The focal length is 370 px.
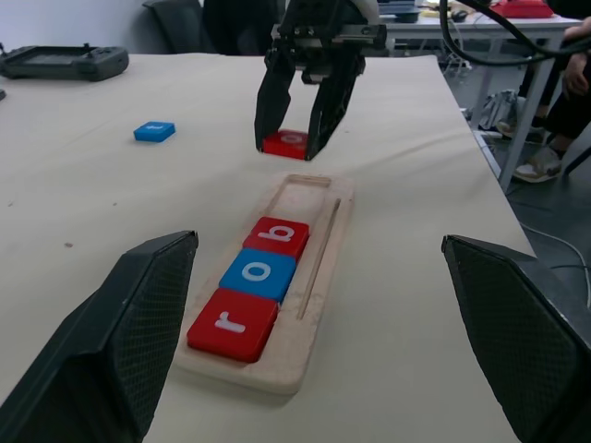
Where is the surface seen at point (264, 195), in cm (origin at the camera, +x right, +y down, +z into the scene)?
(-2.4, -2.3, 28.6)

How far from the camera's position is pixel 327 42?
22.6cm

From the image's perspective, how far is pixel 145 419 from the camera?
2.75 inches

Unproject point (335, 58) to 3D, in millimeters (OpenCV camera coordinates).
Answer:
(26, -106, 231)

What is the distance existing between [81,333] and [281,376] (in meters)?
0.11

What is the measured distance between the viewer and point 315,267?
207 millimetres

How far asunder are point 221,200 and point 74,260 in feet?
0.35

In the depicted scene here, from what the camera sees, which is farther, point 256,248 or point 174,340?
point 256,248

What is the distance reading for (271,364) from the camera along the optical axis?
0.16 metres

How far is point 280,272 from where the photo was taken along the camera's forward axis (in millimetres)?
195

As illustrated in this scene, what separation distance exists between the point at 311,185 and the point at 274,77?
0.09 metres

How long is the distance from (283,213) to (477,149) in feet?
0.73

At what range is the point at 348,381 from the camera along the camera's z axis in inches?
6.17

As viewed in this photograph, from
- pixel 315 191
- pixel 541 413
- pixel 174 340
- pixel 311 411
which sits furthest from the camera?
pixel 315 191

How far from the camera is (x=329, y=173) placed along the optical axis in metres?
0.32

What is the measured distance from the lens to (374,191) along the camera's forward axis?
29.3 cm

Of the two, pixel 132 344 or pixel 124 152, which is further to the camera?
pixel 124 152

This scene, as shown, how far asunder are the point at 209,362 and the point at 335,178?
0.18 meters

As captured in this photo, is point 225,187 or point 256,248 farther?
point 225,187

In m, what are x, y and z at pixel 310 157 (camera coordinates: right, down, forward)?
(0.010, -0.045, 0.242)

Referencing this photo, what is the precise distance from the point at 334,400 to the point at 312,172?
0.21 m

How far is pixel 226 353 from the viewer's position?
0.16 m

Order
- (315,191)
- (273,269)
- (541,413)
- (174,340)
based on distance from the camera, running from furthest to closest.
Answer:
(315,191) > (273,269) > (174,340) > (541,413)
